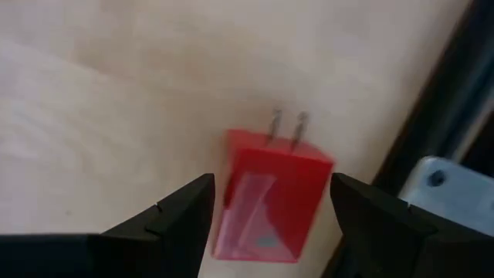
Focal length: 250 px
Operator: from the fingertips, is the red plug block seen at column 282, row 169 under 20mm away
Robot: Yes
